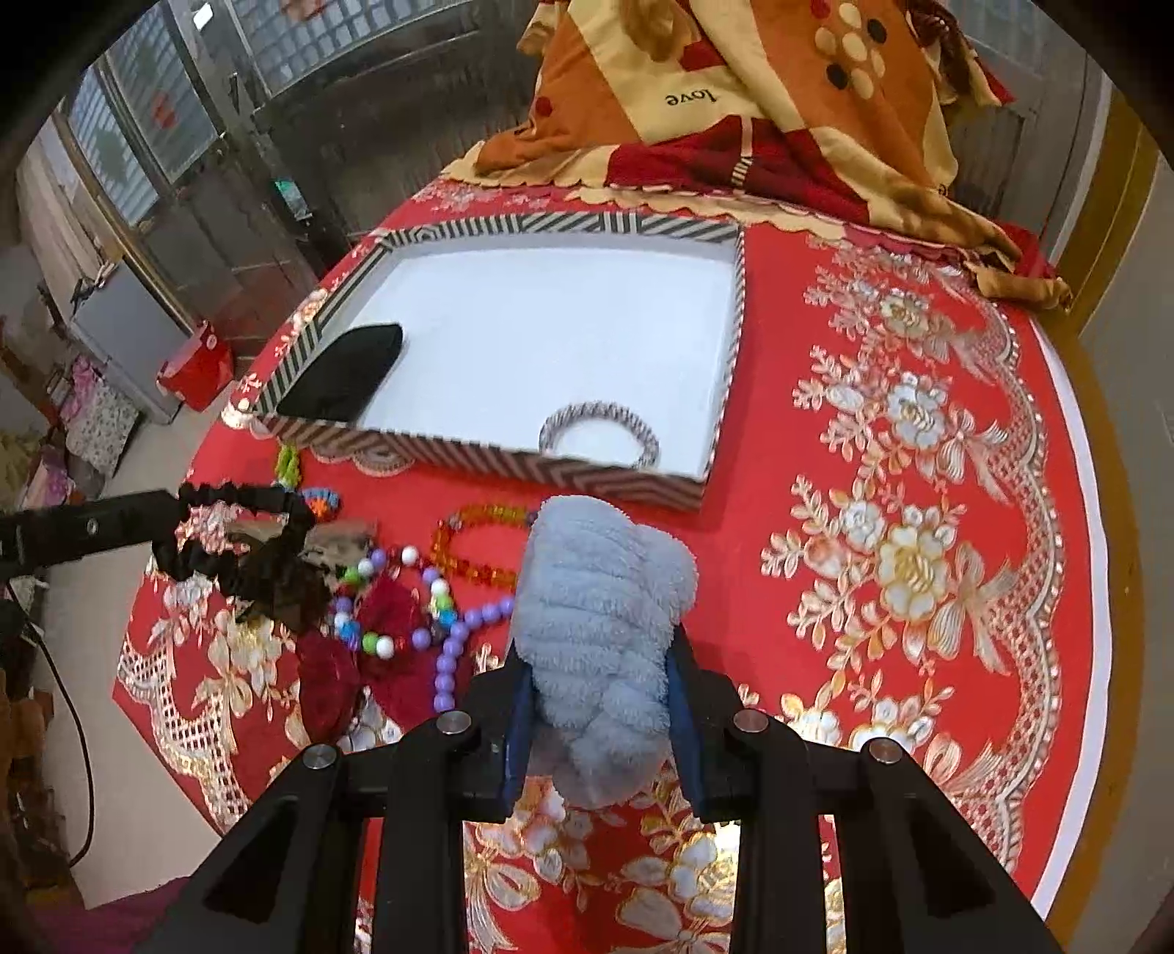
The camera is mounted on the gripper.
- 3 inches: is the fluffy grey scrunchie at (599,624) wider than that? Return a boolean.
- False
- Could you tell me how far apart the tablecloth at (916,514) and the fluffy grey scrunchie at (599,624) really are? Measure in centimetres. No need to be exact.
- 21 centimetres.
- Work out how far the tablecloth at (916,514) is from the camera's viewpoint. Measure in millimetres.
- 205 millimetres.
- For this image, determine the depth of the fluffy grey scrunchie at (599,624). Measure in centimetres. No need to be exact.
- 9 centimetres.
